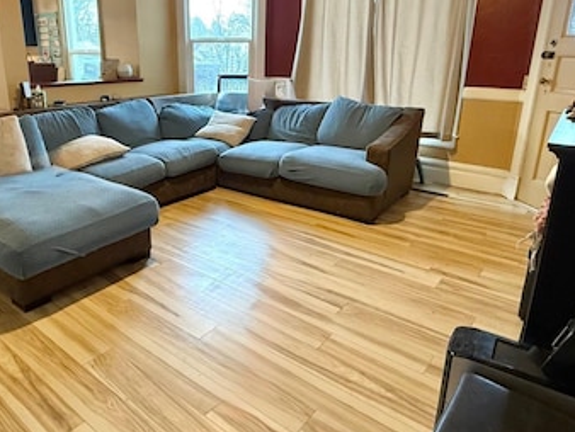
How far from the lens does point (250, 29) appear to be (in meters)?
4.51

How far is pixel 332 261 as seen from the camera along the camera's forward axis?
2648 mm

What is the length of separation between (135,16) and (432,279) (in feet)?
12.3

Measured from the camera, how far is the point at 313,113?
12.9ft

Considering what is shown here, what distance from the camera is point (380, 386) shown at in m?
1.74

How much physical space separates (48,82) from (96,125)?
973mm

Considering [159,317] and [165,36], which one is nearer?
[159,317]

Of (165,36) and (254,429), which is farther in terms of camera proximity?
(165,36)

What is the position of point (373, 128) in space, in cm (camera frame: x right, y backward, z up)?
(70, -362, 75)

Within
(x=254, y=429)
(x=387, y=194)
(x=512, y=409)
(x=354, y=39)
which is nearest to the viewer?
(x=512, y=409)

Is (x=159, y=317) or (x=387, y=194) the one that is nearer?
(x=159, y=317)

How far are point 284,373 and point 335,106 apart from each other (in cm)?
266

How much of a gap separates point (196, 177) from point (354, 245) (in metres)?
1.51

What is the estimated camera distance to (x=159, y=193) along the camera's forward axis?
331cm

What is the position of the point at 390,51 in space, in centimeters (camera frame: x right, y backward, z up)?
(94, -400, 156)

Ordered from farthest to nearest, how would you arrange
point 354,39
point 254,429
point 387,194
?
point 354,39
point 387,194
point 254,429

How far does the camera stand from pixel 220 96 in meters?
4.39

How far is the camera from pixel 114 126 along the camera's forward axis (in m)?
3.46

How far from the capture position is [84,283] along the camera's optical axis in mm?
2256

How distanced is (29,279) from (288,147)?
7.77 feet

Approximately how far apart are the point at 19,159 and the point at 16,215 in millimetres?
895

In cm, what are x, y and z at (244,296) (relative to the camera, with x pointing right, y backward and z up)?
(-24, -224, -40)

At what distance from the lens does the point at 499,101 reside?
3707 mm
